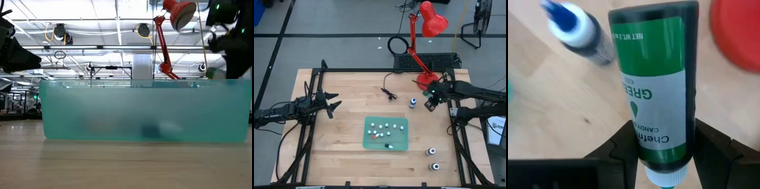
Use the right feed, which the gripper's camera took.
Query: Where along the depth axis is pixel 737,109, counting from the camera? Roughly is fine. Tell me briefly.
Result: About 20 cm from the camera.
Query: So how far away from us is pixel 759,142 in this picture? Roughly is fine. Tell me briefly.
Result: Approximately 20 cm.
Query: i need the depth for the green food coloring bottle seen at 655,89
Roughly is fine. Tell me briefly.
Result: Estimated at 7 cm.
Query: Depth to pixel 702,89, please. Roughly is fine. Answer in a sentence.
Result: It's roughly 21 cm from the lens.
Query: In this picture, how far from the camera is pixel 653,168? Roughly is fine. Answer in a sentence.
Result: That's 9 cm.
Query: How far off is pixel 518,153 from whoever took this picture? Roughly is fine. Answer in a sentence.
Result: It's 23 cm away.
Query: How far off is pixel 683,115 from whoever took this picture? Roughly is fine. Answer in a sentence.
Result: That's 7 cm.
